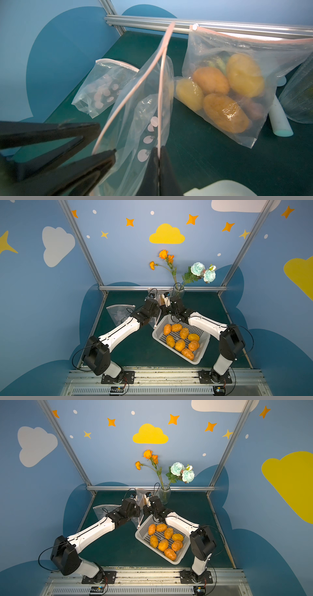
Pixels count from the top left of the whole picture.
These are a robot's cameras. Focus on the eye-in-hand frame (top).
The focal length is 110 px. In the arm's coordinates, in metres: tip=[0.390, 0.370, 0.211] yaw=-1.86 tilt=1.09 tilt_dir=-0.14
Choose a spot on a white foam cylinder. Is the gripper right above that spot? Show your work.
White foam cylinder: pixel (279, 119)
Going straight down, the gripper lands at: (179, 167)
Error right in the image ≈ 0.204 m
Error up in the image ≈ 0.073 m
Image right, in the arm's axes = (cos(yaw), sin(yaw)) = (cos(-1.86), sin(-1.86)) = (-0.285, -0.958)
Image up, in the arm's axes = (-sin(yaw), cos(yaw)) = (0.958, -0.285)
Move = error right × image right + error up × image up = 0.204 × (-0.285, -0.958) + 0.073 × (0.958, -0.285) = (0.012, -0.216) m
Target = tip + move = (0.390, 0.370) + (0.012, -0.216) = (0.402, 0.154) m
Distance to move = √(0.012² + (-0.216)²) = 0.216 m
Lined up (within 0.02 m)? 0.216 ≥ 0.02, so no
